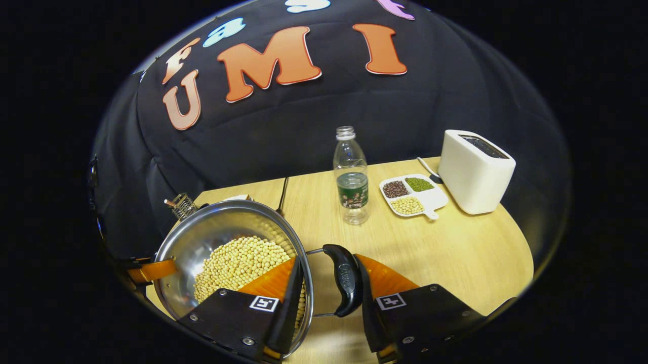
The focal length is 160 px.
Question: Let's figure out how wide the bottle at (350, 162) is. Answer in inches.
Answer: 2.2 inches

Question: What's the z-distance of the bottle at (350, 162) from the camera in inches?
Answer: 10.1 inches

